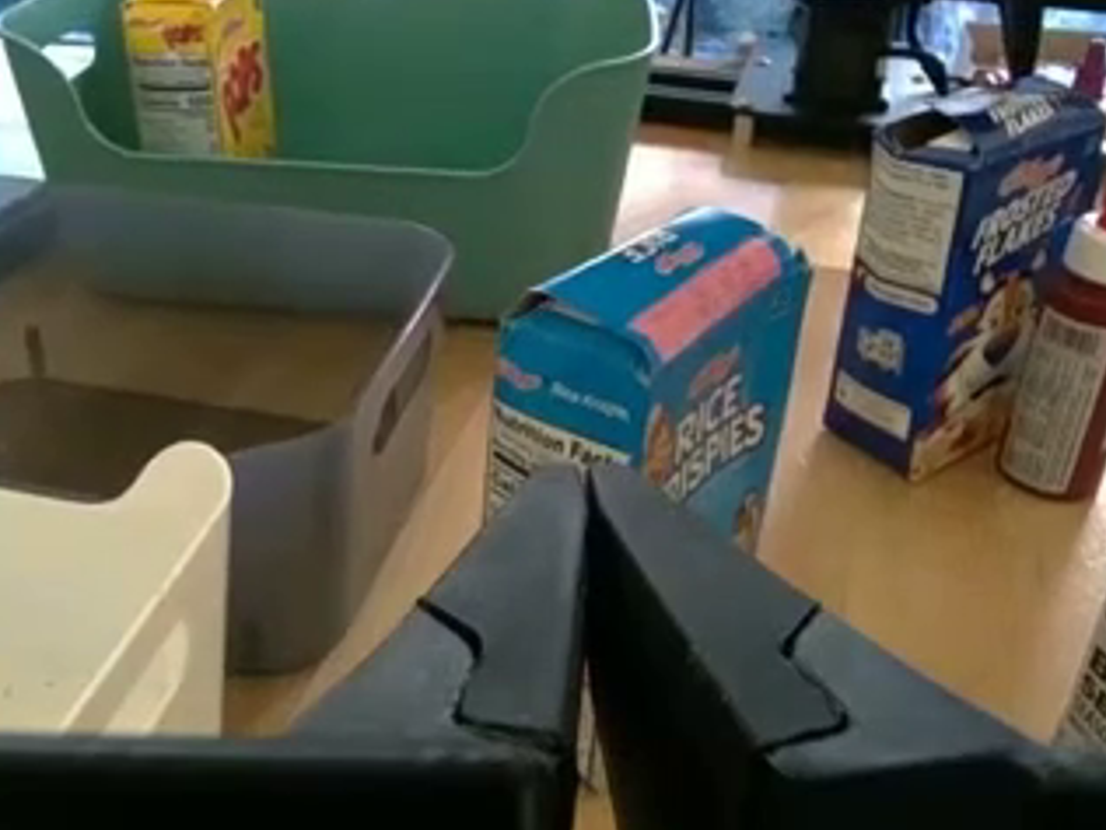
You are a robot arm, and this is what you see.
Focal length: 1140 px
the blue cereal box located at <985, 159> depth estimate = 35 cm.
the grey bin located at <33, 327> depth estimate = 44 cm.
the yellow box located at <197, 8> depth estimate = 48 cm.
